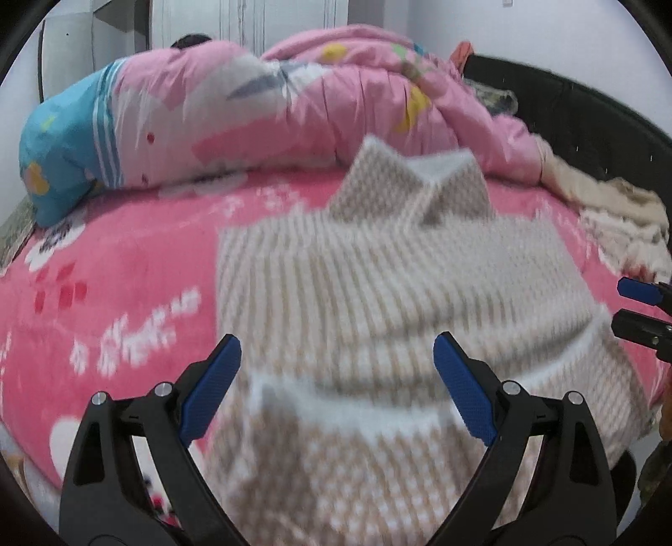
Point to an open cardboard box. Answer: Not in frame.
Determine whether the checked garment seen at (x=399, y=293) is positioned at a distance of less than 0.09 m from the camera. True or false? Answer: False.
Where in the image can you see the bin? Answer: Not in frame.
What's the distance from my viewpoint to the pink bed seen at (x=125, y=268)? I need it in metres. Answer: 0.25
